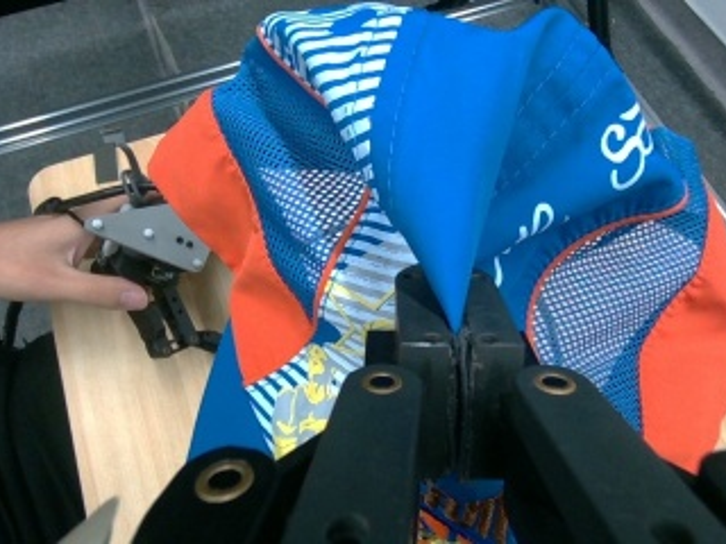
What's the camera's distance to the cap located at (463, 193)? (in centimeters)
Along the camera's viewing axis, the cap located at (463, 193) is 9.8 cm out.
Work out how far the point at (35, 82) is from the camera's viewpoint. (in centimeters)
From the viewpoint of this photo, the point at (35, 82) is 134.5 cm away.
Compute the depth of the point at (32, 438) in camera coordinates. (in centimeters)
The camera sees the point at (32, 438) at a depth of 44.1 cm.
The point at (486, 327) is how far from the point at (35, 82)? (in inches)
The point at (486, 327) lies at a distance from the point at (35, 82) of about 63.6 in.
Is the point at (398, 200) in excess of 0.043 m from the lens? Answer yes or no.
yes
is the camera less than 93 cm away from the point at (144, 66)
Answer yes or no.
no
